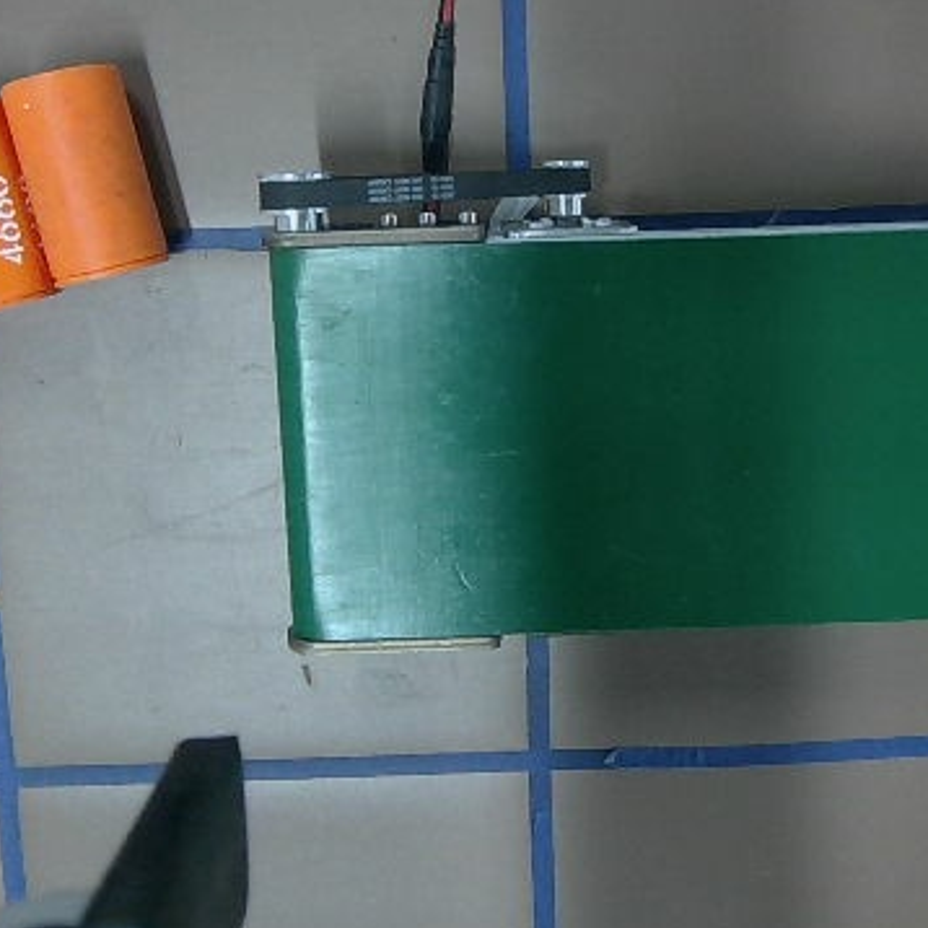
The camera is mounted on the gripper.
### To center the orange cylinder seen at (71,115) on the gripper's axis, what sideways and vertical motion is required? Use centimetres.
left by 18.1 centimetres, up by 10.3 centimetres

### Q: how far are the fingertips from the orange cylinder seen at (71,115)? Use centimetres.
37.4 centimetres

